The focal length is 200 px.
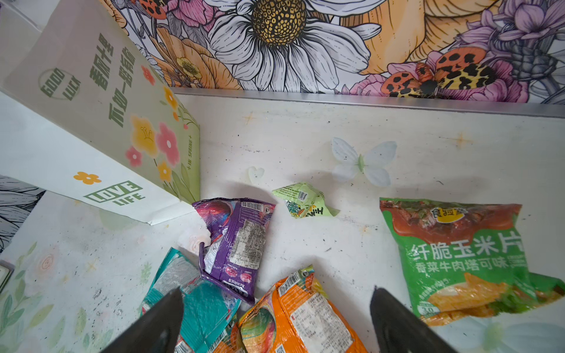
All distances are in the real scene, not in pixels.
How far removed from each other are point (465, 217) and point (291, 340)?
0.739 ft

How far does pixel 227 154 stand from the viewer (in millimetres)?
413

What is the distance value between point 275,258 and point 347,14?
1.175 ft

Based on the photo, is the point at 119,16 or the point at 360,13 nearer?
the point at 360,13

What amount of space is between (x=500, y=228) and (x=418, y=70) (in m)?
0.260

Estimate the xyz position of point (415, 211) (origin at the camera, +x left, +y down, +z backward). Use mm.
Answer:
(-167, 28, -237)

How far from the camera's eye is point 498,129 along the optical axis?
11.52 inches

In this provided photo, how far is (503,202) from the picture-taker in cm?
25.7

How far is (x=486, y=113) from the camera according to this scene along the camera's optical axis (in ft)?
1.009

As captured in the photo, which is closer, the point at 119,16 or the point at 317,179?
the point at 317,179

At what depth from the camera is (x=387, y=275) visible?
0.854 feet

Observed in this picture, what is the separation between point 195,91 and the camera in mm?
546

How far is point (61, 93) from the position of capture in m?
0.176

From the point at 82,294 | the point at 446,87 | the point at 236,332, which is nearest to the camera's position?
the point at 236,332

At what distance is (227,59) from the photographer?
0.440 metres

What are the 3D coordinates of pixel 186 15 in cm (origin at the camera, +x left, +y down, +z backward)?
(17.4, -31.1, -38.1)

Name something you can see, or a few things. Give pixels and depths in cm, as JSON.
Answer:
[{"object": "green-and-orange packet", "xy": [458, 254], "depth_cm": 20.7}]

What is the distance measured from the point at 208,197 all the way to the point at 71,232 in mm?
351
